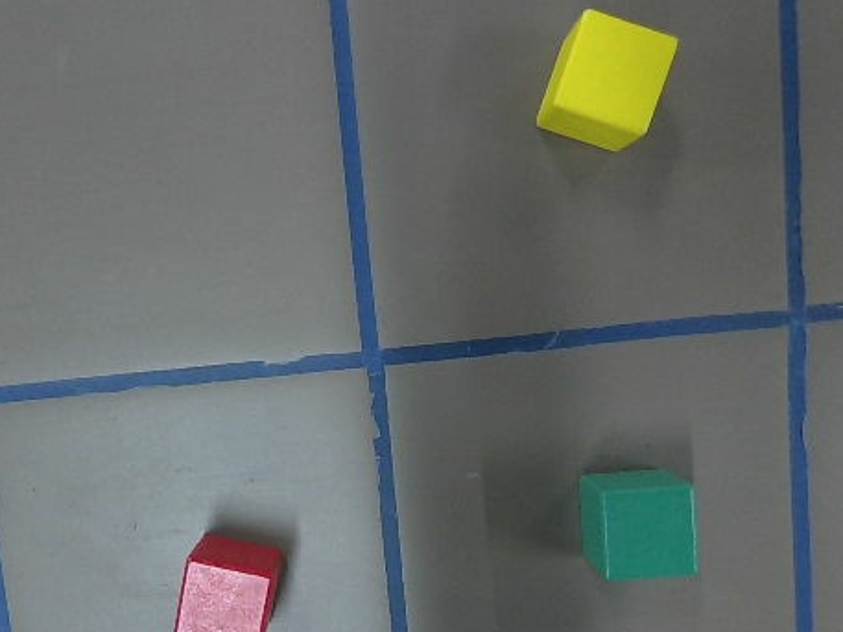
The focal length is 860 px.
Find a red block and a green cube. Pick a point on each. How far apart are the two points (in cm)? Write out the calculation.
Red block: at (233, 575), depth ≈ 45.9 cm
Green cube: at (635, 513), depth ≈ 45.0 cm
Gap in the image plane ≈ 21.5 cm
Depth gap = 45.9 − 45.0 = 0.9 cm
Straight-line distance = √(gap in the image plane² + depth gap²) = √(21.5² + 0.9²) = 21.5 cm
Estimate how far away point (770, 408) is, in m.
0.491
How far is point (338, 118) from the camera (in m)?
0.477
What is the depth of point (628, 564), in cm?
45.3
